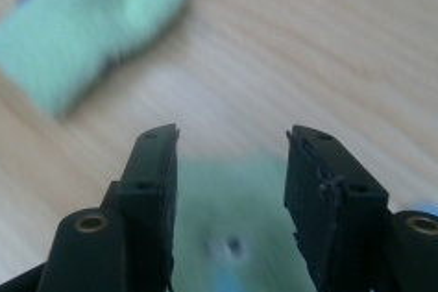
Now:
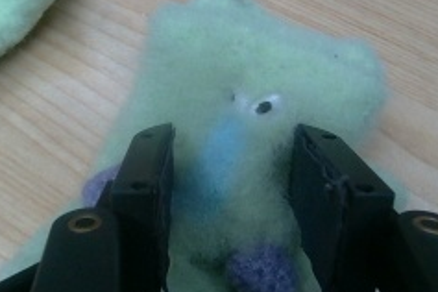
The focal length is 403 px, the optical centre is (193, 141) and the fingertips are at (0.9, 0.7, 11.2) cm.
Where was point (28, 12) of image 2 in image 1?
[161, 21]
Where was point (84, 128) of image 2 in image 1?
[193, 108]
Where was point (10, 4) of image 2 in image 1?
[147, 14]
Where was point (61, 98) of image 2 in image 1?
[177, 86]
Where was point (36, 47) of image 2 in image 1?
[161, 47]
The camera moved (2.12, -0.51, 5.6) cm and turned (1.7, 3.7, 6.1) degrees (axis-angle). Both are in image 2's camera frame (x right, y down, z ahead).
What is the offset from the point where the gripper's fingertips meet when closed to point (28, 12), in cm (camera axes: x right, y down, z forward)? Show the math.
Same point in image 1: (161, 21)
Lens distortion: small
Without the rotation = (161, 21) rotated by (-1.7, -3.7, -6.1) degrees = (123, 38)
Shift in x = 123 - 28 = 95 px
Pixels from centre = 123 - 193 = -70 px
Depth = (focal length * move right - pixels from centre * move ahead) / shift = (403 * 2.12 - (-70) * 5.6) / 95 = (854.36 - (-392)) / 95 = 1246.36 / 95 = 13.1 cm
Right of the camera = (x - centre x) * depth / focal length = (28 - 193) * 13.1 / 403 = -5.4 cm
Down from the camera = (y - centre y) * depth / focal length = (12 - 141) * 13.1 / 403 = -4.2 cm
From the fingertips = (right, down, depth) - fingertips = (-5.4, -4.2, 13.1) - (0.9, 0.7, 11.2) = (-6.3, -4.9, 1.9) cm
If I closed now, would that point be between the fingertips? no
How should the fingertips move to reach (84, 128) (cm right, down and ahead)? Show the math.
Same point in image 1: (193, 108)
Lens distortion: small
Without the rotation = (193, 108) rotated by (-1.7, -3.7, -6.1) degrees = (164, 122)
Shift in x = 164 - 84 = 80 px
Pixels from centre = 164 - 193 = -29 px
Depth = (focal length * move right - pixels from centre * move ahead) / shift = (403 * 2.12 - (-29) * 5.6) / 80 = (854.36 - (-162.4)) / 80 = 1016.76 / 80 = 12.7 cm
Right of the camera = (x - centre x) * depth / focal length = (84 - 193) * 12.7 / 403 = -3.4 cm
Down from the camera = (y - centre y) * depth / focal length = (128 - 141) * 12.7 / 403 = -0.4 cm
From the fingertips = (right, down, depth) - fingertips = (-3.4, -0.4, 12.7) - (0.9, 0.7, 11.2) = (-4.3, -1.1, 1.5) cm
If I closed now, would that point be between the fingertips? no
